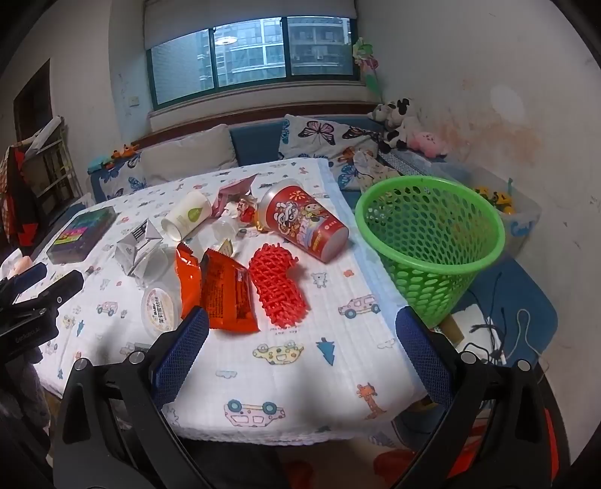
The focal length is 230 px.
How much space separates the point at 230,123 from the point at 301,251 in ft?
4.961

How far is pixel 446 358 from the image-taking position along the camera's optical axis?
0.064 meters

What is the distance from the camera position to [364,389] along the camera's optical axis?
0.579ft

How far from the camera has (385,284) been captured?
0.271m

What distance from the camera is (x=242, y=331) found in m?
0.224

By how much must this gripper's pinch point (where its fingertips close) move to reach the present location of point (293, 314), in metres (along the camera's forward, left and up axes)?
(0.113, 0.010, -0.041)

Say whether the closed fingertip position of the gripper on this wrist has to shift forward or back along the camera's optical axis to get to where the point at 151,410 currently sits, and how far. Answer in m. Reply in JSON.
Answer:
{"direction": "back", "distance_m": 0.088}

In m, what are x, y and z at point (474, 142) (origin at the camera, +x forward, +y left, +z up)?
(0.800, -0.817, 0.476)

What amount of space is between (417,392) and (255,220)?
0.341 m

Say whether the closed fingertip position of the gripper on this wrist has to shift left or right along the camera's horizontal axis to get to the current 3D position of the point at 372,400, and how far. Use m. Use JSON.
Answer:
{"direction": "right", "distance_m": 0.062}

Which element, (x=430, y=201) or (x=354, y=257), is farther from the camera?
(x=430, y=201)

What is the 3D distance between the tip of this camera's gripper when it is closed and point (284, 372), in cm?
11.2

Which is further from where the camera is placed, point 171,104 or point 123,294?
point 171,104

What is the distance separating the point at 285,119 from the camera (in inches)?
49.79

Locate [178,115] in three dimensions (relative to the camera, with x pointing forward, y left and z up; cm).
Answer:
(167.1, 114.1, 116.7)

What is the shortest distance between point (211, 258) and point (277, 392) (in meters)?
0.164

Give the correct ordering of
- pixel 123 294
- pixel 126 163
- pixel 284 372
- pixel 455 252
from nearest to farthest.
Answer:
pixel 284 372 < pixel 123 294 < pixel 455 252 < pixel 126 163

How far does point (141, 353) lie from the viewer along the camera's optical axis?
0.064 metres

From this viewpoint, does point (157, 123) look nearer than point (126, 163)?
No

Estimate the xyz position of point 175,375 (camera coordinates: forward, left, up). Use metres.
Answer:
(0.070, 0.050, -0.052)

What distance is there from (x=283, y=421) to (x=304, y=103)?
205.1 centimetres

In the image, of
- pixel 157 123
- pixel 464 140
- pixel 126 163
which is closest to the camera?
pixel 464 140

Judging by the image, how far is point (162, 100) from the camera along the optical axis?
1665 mm

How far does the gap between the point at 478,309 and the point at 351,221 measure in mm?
514

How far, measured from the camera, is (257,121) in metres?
1.448

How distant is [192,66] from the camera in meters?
1.546

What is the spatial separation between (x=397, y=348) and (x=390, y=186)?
0.334 meters
